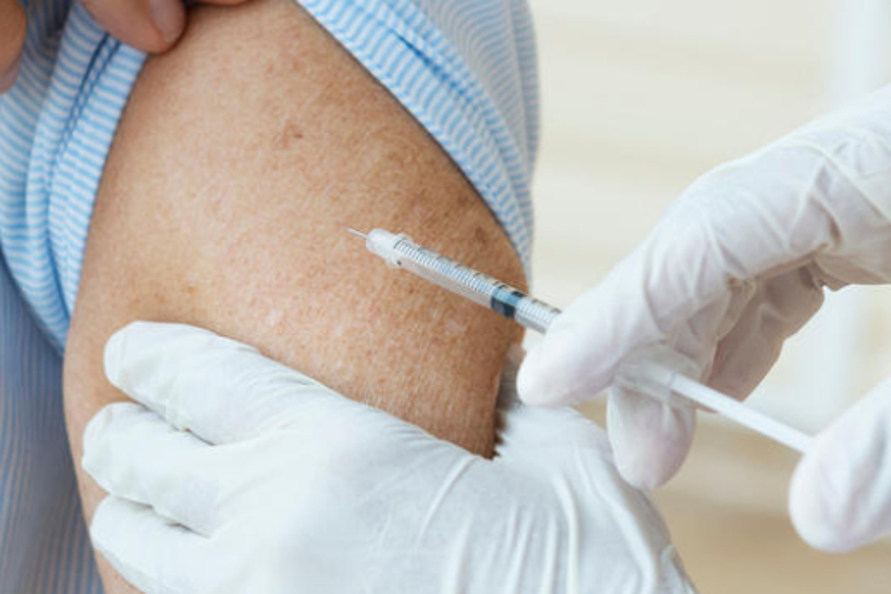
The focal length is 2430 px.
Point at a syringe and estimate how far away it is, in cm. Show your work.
Pixel: (544, 318)
Edges: (347, 228), (810, 448)
Size in the image = sqrt((810 - 347)**2 + (448 - 228)**2) = 513 px
Real size ~ 11.8 cm
Depth = focal length * real size / size in the image = 2430 * 11.8 / 513 = 55.9 cm
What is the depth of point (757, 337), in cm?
59.3
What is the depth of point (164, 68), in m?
0.621
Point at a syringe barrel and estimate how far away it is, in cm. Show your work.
Pixel: (475, 284)
Edges: (392, 246), (549, 322)
Size in the image = sqrt((549 - 392)**2 + (322 - 246)**2) = 174 px
Real size ~ 4.1 cm
Depth = focal length * real size / size in the image = 2430 * 4.1 / 174 = 57.3 cm
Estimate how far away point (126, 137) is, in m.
0.619
